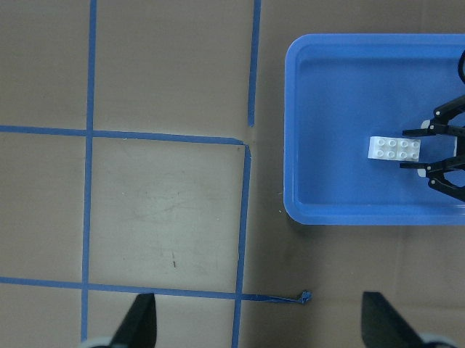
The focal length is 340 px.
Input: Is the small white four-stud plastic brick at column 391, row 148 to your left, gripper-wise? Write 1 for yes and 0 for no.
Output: 0
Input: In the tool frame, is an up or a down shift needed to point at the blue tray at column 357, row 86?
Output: up
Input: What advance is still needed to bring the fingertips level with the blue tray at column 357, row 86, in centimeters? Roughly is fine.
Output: 35 centimeters
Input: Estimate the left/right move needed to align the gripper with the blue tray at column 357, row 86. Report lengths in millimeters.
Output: 168 millimeters to the right
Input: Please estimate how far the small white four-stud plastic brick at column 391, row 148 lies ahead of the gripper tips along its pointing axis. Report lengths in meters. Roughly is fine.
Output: 0.33 meters
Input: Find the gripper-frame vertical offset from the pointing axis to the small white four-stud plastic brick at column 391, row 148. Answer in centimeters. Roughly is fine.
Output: 6 centimeters up
